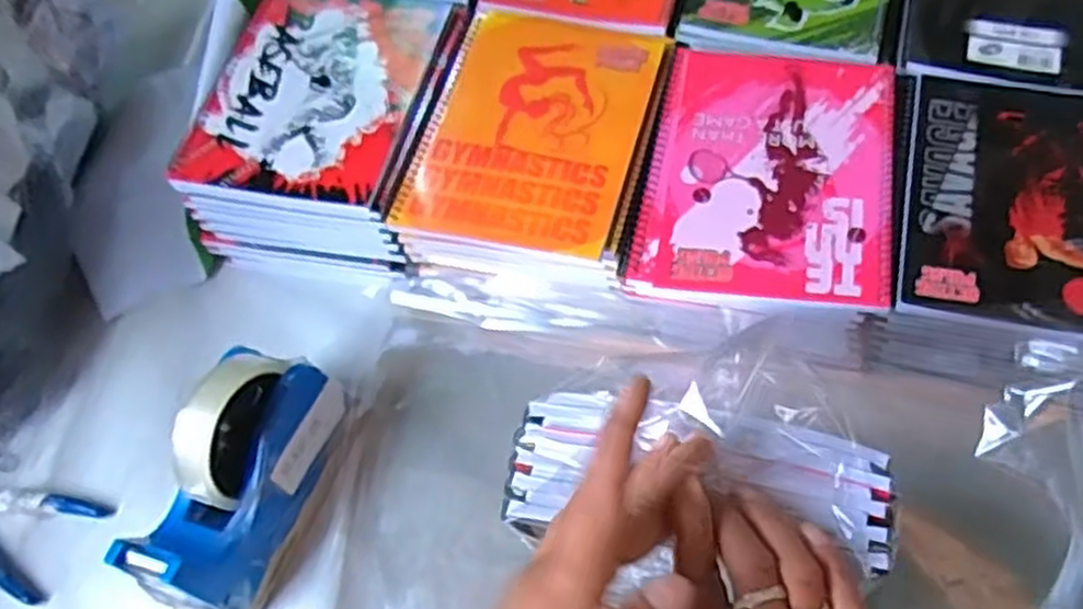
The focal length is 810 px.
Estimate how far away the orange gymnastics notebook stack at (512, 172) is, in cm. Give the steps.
Opposite edges: (556, 19), (494, 293)
Real span ≈ 20.8 cm
Span in pixels = sqrt((556 - 494)^2 + (293 - 19)^2) = 281 px
Depth = focal length * real span / span in pixels = 810 * 20.8 / 281 = 60.0 cm
